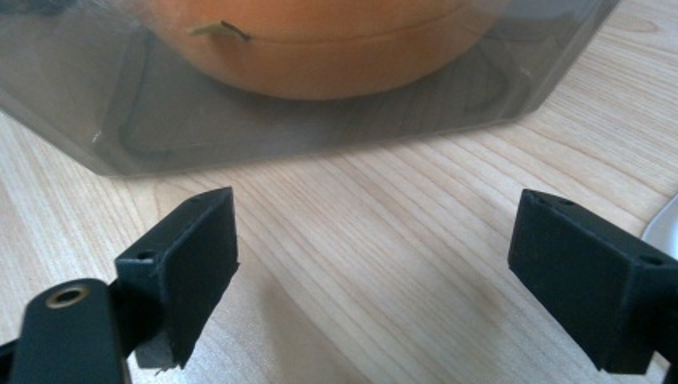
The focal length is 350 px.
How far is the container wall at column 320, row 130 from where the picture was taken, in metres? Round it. 0.13 metres.
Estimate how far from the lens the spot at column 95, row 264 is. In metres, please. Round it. 0.12 metres.
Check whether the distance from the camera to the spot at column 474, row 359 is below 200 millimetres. Yes.
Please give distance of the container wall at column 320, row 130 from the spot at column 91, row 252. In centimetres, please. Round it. 10 centimetres.
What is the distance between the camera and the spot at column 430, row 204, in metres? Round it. 0.13 metres.
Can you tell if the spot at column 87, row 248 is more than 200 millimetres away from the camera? No.
